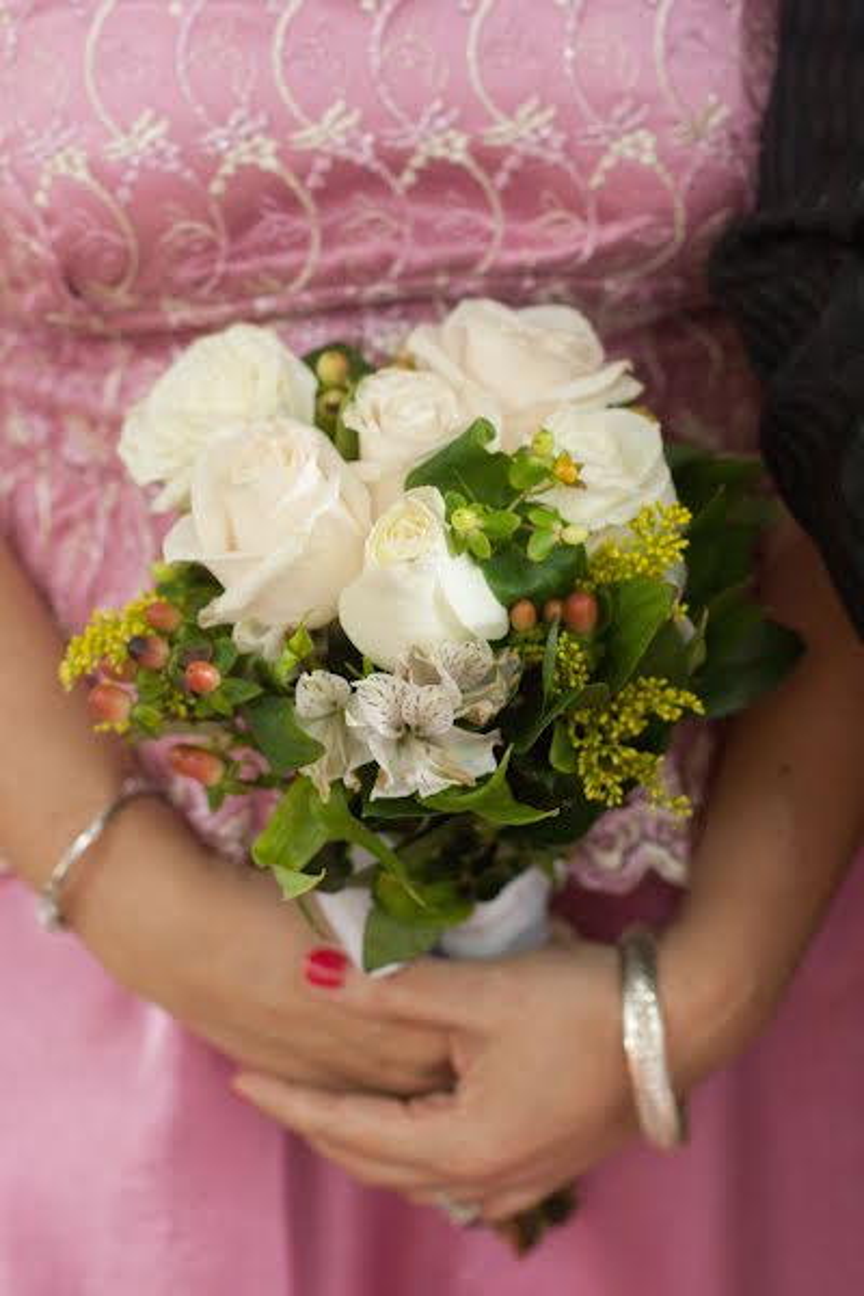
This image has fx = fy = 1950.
Looking at the beaded bracelet located at x=81, y=849 and the bridal bouquet located at x=430, y=612, what sits nearer the lens is the bridal bouquet.
From where the picture was taken, the silver bracelet located at x=649, y=1044 is about 0.64 m away.
Point x=210, y=888 lies at roughly 0.66 m from the camera.
Along the camera's viewing axis, point x=163, y=934 is 0.66 m out.
